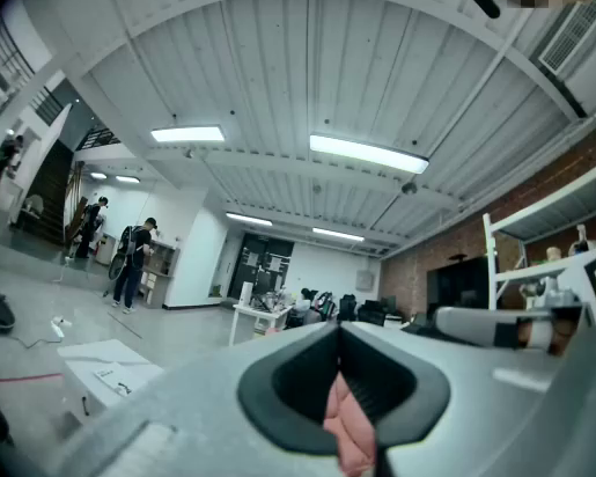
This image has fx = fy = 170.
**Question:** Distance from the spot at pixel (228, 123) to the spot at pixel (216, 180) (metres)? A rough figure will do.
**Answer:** 1.7

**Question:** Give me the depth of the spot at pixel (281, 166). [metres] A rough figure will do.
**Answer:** 2.4

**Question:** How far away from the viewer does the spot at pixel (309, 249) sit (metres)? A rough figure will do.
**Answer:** 5.1

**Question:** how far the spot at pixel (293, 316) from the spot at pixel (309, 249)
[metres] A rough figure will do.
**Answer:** 2.4

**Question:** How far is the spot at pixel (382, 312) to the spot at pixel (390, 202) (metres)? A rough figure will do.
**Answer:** 1.9

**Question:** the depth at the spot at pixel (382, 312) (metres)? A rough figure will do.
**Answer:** 2.5

